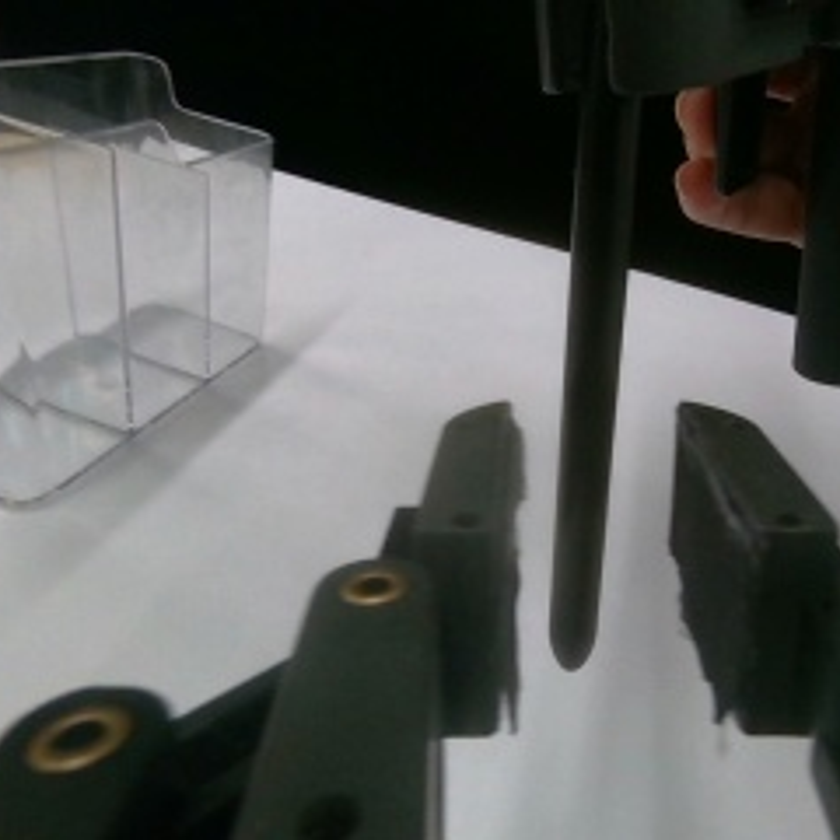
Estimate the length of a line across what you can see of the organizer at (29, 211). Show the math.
True size ≈ 12.8 cm
Opposite edges: (18, 65), (49, 491)
Size in the image = √((49 - 18)² + (491 - 65)²) = 427 px
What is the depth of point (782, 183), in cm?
17.8
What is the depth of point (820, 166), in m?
0.17
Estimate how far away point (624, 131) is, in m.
0.09
